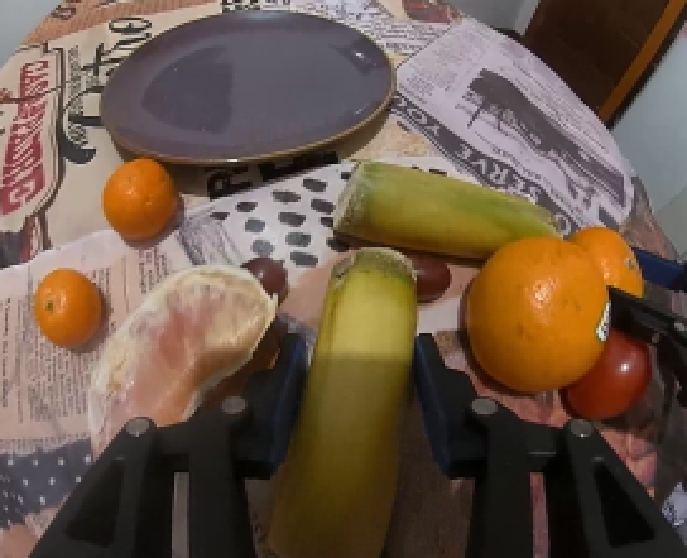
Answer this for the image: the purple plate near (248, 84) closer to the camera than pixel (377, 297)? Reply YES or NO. NO
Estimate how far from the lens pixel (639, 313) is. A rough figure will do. About 10 cm.
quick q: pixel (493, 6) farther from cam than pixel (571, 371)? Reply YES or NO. YES
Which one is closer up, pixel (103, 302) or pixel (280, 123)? Looks like pixel (103, 302).
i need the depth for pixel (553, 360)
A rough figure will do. 10 cm, roughly.
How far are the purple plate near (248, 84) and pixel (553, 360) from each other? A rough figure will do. It's about 22 cm.
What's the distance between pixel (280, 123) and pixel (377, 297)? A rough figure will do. Somewhere around 12 cm.
